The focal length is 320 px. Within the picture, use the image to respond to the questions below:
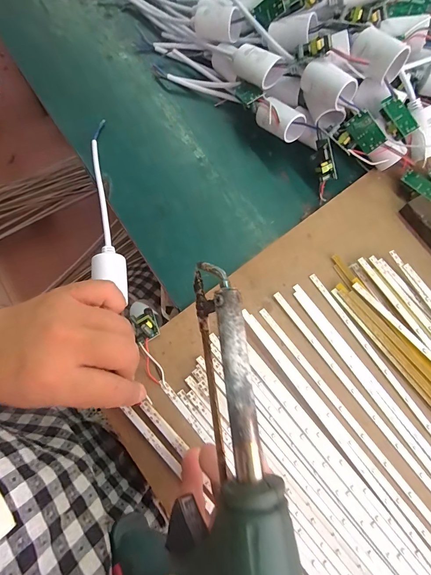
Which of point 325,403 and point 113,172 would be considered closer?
point 325,403

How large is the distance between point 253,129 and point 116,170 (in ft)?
0.497

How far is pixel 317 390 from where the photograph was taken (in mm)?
258

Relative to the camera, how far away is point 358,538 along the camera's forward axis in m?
0.228

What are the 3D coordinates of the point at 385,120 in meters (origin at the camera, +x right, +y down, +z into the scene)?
(0.155, -0.152, 0.287)

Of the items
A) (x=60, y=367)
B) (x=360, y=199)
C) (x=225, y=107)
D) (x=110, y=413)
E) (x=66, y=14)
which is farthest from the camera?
(x=66, y=14)

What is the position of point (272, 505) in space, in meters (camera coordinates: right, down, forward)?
(0.022, 0.085, 0.123)

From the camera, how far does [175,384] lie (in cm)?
26.0

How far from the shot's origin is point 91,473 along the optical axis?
0.210 metres

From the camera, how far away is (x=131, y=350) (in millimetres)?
207

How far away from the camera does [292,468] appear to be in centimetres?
24.1

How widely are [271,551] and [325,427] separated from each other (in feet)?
0.479

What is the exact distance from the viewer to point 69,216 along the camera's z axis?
1.056m

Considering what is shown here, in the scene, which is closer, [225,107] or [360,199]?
[360,199]

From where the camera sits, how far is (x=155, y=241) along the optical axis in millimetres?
303

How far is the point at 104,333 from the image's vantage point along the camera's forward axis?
0.667 ft

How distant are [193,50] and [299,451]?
429mm

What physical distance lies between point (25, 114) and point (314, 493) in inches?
64.71

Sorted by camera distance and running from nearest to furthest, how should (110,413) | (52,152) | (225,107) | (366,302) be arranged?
(110,413) → (366,302) → (225,107) → (52,152)

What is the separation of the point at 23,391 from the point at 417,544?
29.0 cm

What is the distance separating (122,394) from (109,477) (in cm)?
10.8

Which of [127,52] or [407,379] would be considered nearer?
[407,379]

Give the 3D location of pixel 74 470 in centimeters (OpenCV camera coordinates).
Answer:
(-9.1, 11.8, 20.4)
